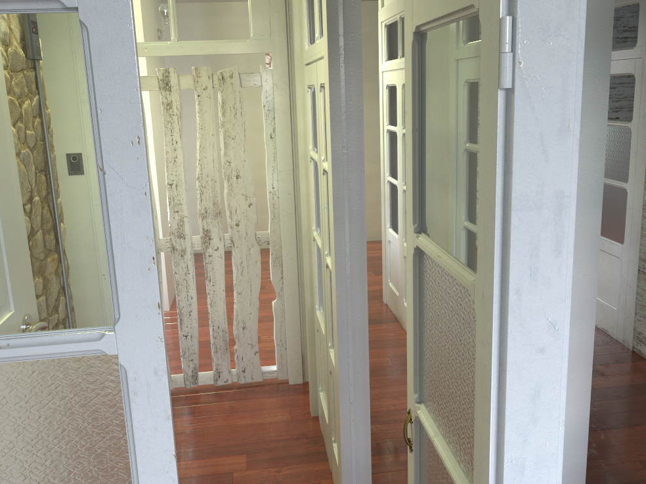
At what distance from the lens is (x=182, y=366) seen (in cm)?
392

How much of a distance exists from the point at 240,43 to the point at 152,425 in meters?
2.92

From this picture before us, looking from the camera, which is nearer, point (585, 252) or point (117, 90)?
point (117, 90)

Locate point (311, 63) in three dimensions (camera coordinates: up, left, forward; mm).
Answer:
(909, 59, 2918)

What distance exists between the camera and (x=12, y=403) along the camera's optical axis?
2.85 ft

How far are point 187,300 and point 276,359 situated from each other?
730 mm

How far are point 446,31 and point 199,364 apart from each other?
3683 millimetres

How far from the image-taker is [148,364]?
0.86m

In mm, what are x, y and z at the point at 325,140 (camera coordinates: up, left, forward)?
(448, -10, 2549)

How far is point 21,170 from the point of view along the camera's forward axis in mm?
788

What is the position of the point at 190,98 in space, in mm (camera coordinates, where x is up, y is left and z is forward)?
(1712, 1588, 6847)

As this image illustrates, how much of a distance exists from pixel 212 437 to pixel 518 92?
10.1 feet

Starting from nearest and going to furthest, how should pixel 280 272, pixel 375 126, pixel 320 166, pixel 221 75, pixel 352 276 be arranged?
pixel 352 276 < pixel 320 166 < pixel 221 75 < pixel 280 272 < pixel 375 126

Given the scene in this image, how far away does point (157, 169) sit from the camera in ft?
16.9

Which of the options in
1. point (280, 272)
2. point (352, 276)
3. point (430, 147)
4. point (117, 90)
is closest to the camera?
point (117, 90)

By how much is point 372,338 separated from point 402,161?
1.42m

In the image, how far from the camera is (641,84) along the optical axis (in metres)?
3.93

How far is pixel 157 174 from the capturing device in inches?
202

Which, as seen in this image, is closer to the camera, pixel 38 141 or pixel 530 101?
pixel 38 141

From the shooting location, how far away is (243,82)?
3531 mm

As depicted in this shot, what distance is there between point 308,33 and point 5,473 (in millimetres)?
2514

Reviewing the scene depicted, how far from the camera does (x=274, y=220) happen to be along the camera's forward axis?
3754mm

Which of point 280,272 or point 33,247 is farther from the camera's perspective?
point 280,272
